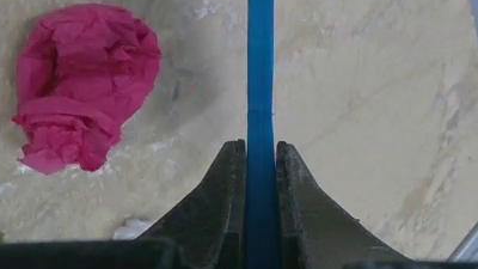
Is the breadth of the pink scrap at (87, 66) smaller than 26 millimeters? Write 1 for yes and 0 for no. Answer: 0
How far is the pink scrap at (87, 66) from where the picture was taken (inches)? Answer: Around 7.9 inches
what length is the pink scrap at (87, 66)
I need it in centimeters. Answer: Around 7.0 centimeters
